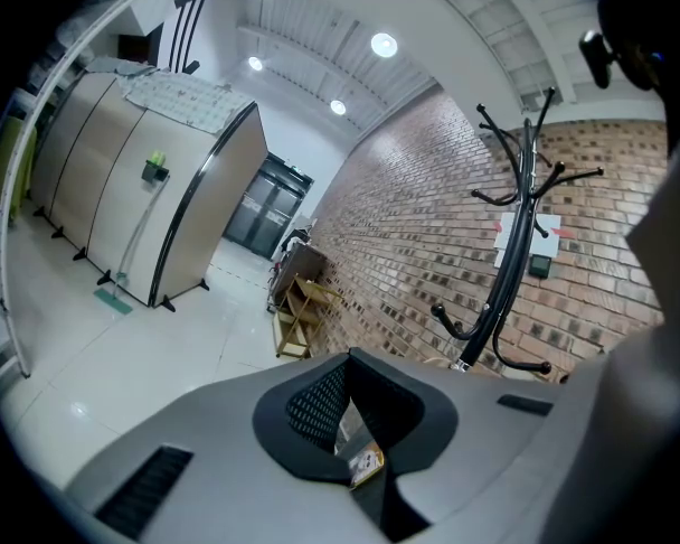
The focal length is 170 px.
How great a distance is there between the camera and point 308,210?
4757 mm

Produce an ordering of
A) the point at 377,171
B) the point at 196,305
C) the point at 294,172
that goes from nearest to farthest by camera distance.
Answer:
1. the point at 196,305
2. the point at 377,171
3. the point at 294,172

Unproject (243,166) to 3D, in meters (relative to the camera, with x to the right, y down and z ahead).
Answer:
(-0.925, -0.998, 1.326)

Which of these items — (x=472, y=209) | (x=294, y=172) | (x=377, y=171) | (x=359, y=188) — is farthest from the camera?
(x=294, y=172)

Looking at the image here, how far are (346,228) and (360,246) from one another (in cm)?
66.1

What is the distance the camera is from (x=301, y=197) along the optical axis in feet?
15.411

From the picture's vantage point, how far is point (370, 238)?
1.605m

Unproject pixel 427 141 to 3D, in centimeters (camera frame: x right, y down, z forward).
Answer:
(95.6, -144.1, 144.4)

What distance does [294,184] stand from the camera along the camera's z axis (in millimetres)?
4558

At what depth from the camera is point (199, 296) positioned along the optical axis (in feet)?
4.940

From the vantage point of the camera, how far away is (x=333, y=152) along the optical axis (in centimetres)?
459.3

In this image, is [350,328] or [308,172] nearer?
[350,328]

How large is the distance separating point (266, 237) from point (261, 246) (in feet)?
1.008

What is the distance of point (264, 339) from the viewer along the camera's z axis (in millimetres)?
1564

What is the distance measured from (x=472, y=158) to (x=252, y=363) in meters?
2.289

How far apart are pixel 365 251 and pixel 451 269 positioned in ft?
2.954

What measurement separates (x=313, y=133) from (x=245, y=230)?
11.661ft

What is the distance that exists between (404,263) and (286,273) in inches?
54.17

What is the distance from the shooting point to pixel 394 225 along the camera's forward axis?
4.498 feet

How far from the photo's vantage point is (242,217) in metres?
4.307

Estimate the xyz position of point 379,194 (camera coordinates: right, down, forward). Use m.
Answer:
(0.467, -0.925, 1.861)

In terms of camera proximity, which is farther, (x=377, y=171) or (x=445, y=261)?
(x=377, y=171)

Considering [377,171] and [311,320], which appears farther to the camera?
[377,171]
